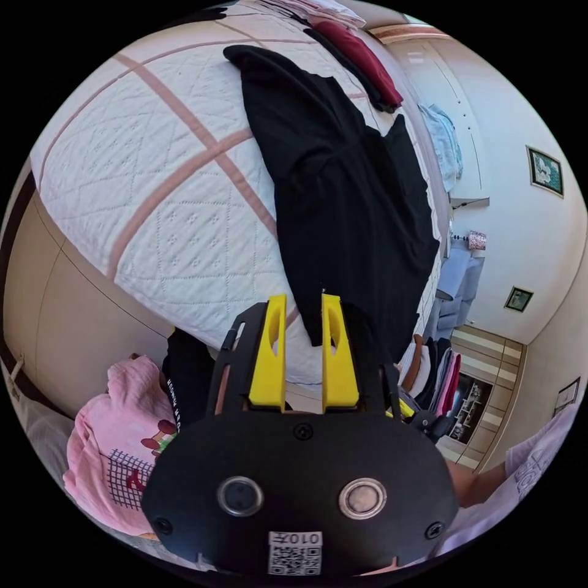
**Question:** what depth is the spot at pixel (401, 160) at
**Answer:** 35.7 cm

**Question:** Would the spot at pixel (449, 313) be farther from the viewpoint than the spot at pixel (331, 236)? True or false?
**Answer:** true

**Question:** The spot at pixel (180, 276) and the spot at pixel (365, 168): which of them is farther from the lens?
**Answer:** the spot at pixel (365, 168)

**Question:** How far back from the lens is the spot at pixel (310, 272)?
**Answer:** 22.3 cm

